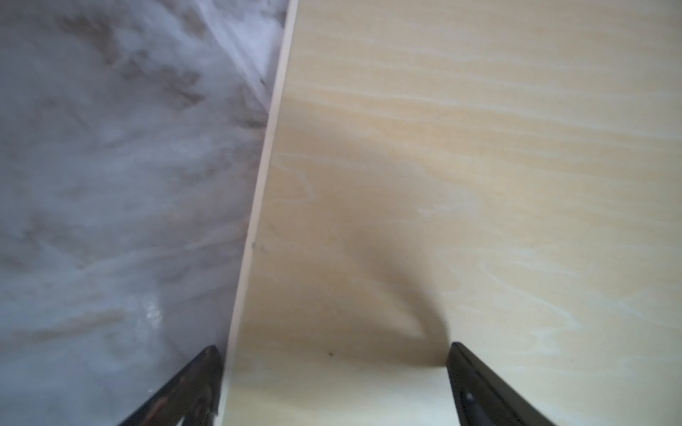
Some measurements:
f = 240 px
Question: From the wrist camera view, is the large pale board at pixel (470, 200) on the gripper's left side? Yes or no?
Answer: No.

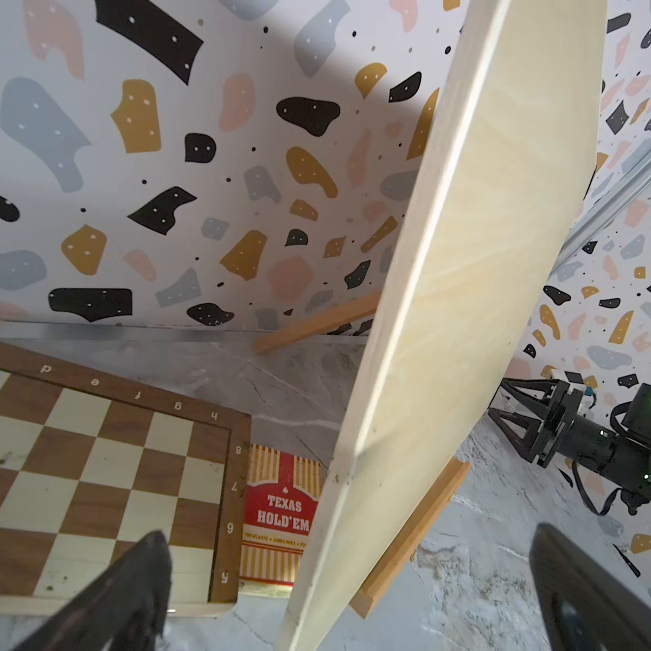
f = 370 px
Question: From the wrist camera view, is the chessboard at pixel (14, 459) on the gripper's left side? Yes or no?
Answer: Yes.

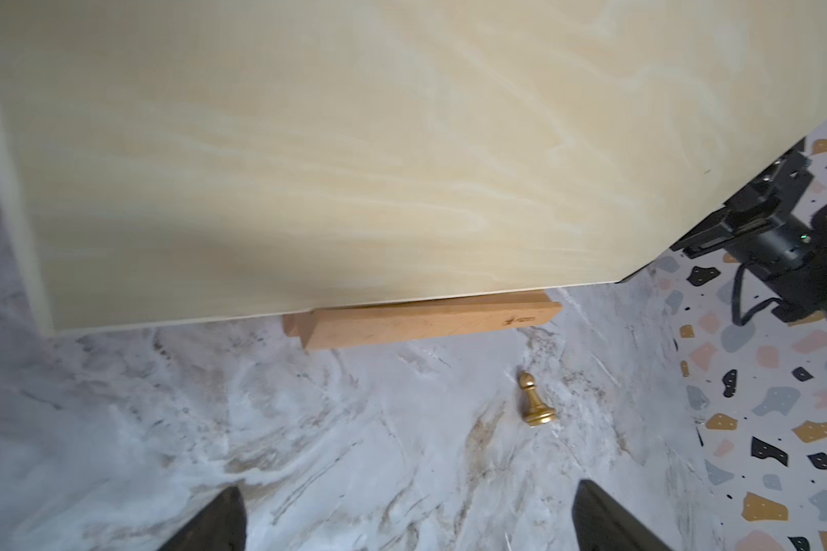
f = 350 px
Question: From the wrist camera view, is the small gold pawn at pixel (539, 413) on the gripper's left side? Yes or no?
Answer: No.

